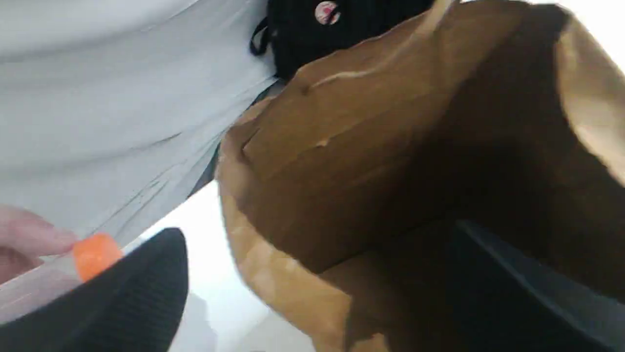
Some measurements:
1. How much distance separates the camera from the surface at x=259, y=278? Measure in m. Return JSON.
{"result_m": 0.17}
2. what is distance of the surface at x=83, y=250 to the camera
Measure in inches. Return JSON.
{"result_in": 8}
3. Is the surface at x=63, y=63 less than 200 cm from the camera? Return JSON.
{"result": true}
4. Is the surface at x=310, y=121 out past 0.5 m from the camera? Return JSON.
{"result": false}
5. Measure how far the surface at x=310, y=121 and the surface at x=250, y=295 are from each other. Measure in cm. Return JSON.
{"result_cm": 25}
